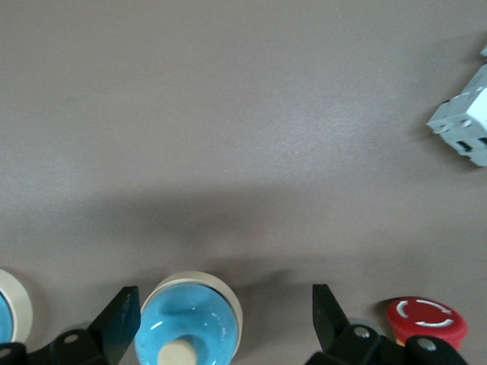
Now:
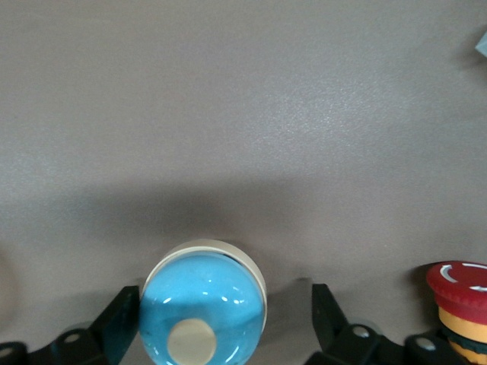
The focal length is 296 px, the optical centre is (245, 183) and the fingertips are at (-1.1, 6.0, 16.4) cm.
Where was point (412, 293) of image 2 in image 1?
[378, 321]
